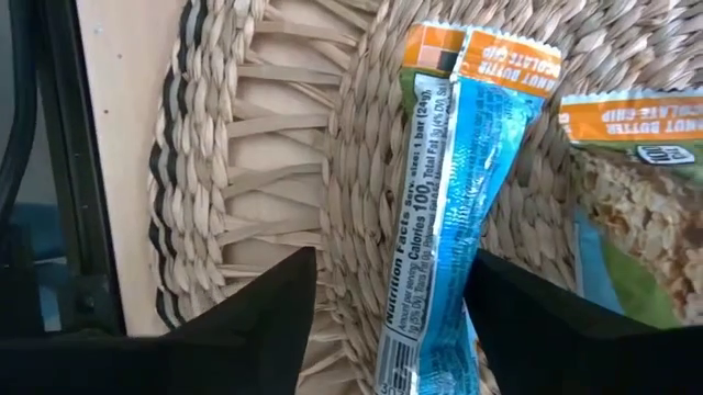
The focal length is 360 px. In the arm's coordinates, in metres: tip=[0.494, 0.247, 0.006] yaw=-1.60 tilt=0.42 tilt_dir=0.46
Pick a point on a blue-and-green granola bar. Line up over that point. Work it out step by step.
Blue-and-green granola bar: at (434, 241)
Where the gripper would land: (391, 257)
Gap right in the picture ≈ 0.013 m
Gap up in the picture ≈ 0.006 m
Picture right, in the arm's axes = (cos(yaw), sin(yaw)) = (cos(-1.60), sin(-1.60)) = (-0.029, -1.000)
Picture up, in the arm's axes = (-sin(yaw), cos(yaw)) = (1.000, -0.029)
Move = gap right * picture right + gap up * picture up = 0.013 * (-0.029, -1.000) + 0.006 * (1.000, -0.029) = (0.006, -0.013) m
Goal = tip + move = (0.494, 0.247) + (0.006, -0.013) = (0.500, 0.234) m
Length of the move = sqrt(0.006^2 + (-0.013)^2) = 0.014 m
Already lined up (within 0.02 m)? 0.014 < 0.02, so yes
